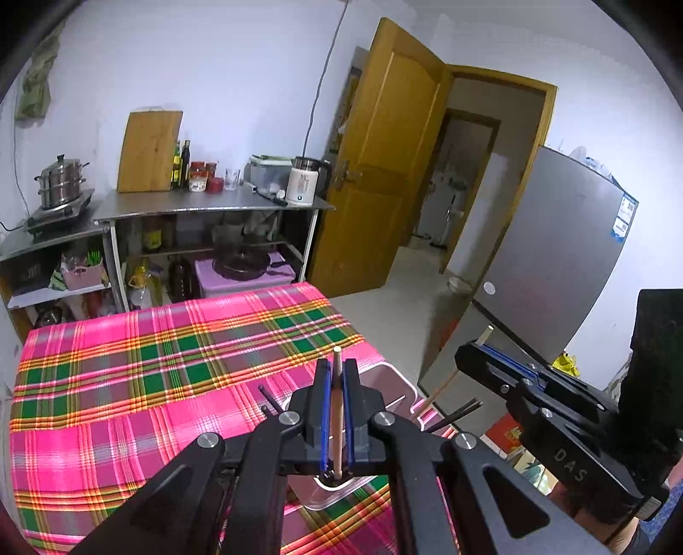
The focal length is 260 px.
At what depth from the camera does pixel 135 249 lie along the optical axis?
3.494 feet

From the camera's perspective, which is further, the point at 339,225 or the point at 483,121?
the point at 483,121

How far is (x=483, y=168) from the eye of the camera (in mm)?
2307

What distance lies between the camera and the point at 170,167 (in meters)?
1.020

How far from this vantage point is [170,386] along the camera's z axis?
33.3cm

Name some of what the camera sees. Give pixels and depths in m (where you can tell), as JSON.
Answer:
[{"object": "yellow door", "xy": [384, 170], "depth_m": 1.529}, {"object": "pink plaid cloth", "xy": [127, 384], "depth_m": 0.302}, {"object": "grey fridge", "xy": [555, 264], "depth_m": 0.746}, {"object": "pink utensil holder", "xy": [399, 379], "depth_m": 0.302}, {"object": "upright wooden chopstick", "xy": [337, 427]}]

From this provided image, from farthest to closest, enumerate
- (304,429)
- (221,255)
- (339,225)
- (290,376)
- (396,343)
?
(396,343)
(339,225)
(221,255)
(290,376)
(304,429)

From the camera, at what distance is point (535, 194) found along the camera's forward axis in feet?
2.475

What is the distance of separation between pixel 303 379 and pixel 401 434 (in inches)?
15.03

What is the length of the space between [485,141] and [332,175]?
2414 mm

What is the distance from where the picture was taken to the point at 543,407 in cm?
8.4

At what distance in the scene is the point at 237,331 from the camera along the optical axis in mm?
482

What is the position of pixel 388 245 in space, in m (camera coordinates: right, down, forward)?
(0.390, -0.421, 2.013)

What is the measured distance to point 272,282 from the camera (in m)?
1.376

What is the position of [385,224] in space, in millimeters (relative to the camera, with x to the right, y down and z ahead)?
(340, -543, 1842)

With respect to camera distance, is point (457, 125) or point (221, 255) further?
point (457, 125)

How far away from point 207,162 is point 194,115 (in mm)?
304

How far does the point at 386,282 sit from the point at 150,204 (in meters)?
1.998
